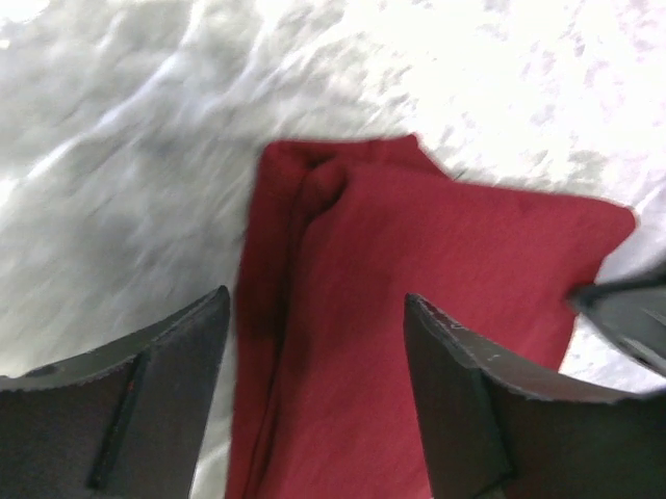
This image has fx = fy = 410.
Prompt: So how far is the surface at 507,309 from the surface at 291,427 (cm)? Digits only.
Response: 14.0

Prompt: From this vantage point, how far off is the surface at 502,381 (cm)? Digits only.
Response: 7.2

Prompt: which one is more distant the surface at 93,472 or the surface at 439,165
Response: surface at 439,165

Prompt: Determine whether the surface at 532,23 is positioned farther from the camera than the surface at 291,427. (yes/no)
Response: Yes

